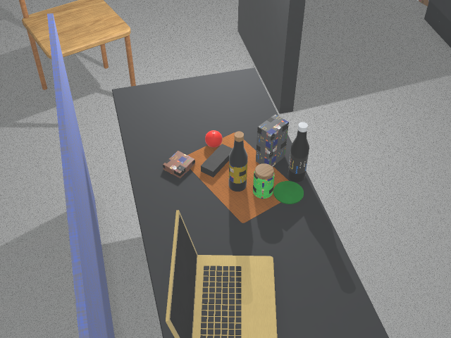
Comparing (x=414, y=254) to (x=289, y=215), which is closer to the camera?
(x=289, y=215)

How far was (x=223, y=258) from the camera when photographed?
179.6 centimetres

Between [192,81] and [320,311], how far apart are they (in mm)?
1137

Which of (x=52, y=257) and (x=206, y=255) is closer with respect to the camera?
(x=206, y=255)

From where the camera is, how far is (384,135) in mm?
3130

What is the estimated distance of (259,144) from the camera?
2033mm

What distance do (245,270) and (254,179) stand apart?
0.32 metres

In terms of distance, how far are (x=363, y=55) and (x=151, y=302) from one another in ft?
6.82

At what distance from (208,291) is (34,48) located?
202.3 centimetres

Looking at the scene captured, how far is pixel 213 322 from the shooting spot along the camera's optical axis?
64.71 inches

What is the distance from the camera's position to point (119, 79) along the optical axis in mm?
3452

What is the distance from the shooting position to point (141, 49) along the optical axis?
3.67 metres

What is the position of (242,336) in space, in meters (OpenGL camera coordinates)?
(0.045, -0.453, -1.615)

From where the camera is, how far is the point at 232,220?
6.284 ft

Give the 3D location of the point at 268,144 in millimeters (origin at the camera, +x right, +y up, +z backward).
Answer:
(143, 84, -1997)

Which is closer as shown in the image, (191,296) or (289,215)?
(191,296)

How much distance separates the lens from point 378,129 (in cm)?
316.4
